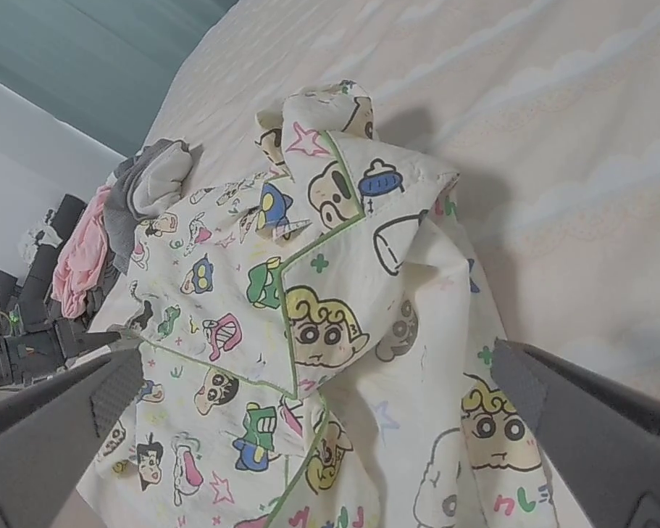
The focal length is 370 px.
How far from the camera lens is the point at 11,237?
2033mm

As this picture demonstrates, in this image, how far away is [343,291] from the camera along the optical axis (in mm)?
173

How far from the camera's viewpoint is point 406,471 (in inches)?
6.36

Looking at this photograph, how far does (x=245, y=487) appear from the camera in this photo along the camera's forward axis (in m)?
0.236

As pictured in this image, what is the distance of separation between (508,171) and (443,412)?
0.129m

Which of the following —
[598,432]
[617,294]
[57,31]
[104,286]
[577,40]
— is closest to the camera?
[598,432]

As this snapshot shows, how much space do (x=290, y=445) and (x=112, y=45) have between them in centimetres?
214.0

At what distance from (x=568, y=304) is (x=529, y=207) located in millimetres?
53

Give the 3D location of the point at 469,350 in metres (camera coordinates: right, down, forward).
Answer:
(0.057, 0.037, 0.154)

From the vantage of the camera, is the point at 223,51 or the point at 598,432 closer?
the point at 598,432

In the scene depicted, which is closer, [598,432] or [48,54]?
[598,432]

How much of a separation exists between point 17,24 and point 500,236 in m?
2.512

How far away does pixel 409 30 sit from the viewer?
0.294 metres

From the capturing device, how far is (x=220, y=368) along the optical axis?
302 millimetres

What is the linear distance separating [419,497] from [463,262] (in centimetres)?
9.4

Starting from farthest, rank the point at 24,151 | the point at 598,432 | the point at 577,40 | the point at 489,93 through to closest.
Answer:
the point at 24,151
the point at 489,93
the point at 577,40
the point at 598,432

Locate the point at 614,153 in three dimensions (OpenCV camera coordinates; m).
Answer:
(0.138, -0.045, 0.151)

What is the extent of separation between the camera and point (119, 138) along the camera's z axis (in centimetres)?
226.3

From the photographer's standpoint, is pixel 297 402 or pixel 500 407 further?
pixel 297 402

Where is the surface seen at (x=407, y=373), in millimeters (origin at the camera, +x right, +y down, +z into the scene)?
(38, 54, 186)

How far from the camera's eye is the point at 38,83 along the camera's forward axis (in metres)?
1.784

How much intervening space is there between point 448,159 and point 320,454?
0.181 m

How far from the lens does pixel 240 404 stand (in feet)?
0.903
